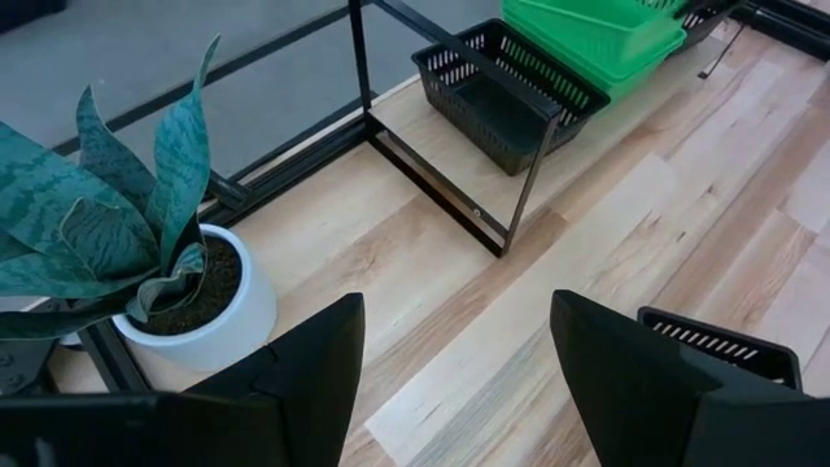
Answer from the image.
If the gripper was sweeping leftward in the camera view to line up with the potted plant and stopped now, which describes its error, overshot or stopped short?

Stopped short.

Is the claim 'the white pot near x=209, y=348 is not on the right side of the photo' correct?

Yes.

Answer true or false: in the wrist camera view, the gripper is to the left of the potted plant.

False.

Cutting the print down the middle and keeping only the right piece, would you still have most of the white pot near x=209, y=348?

No.

